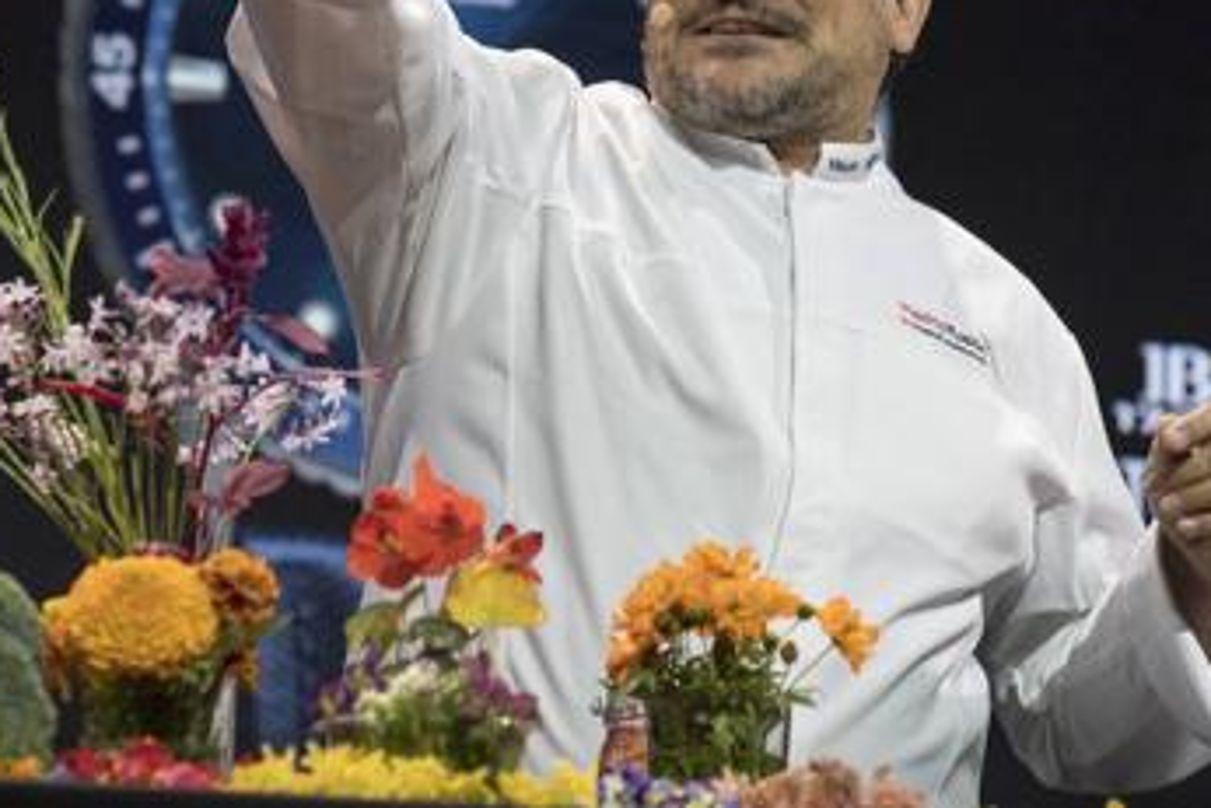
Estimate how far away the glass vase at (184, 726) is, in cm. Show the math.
Edge pixels: (78, 710), (236, 722)
Physical size ≈ 6.2 cm
Size in pixels = sqrt((236 - 78)^2 + (722 - 710)^2) = 158 px
Focal length ≈ 9100 px
Depth = focal length * physical size / size in pixels = 9100 * 6.2 / 158 = 357.1 cm
